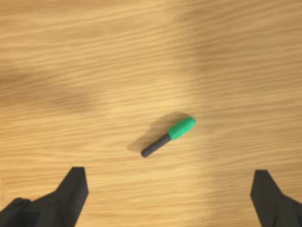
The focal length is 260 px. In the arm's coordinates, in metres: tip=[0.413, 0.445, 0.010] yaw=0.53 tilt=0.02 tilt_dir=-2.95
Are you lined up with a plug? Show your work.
Plug: pixel (171, 134)
Spot straight below the gripper: (172, 135)
Gap right in the image ≈ -0.001 m
Gap up in the image ≈ 0.001 m
Image right, in the arm's axes = (cos(yaw), sin(yaw)) = (cos(0.53), sin(0.53)) = (0.863, 0.506)
Image up, in the arm's axes = (-sin(yaw), cos(yaw)) = (-0.506, 0.863)
Move = gap right × image right + gap up × image up = -0.001 × (0.863, 0.506) + 0.001 × (-0.506, 0.863) = (-0.001, 0.000) m
Goal = tip + move = (0.413, 0.445) + (-0.001, 0.000) = (0.412, 0.445) m
Distance to move = √((-0.001)² + 0.000²) = 0.001 m
Lined up (within 0.02 m)? 0.001 < 0.02, so yes
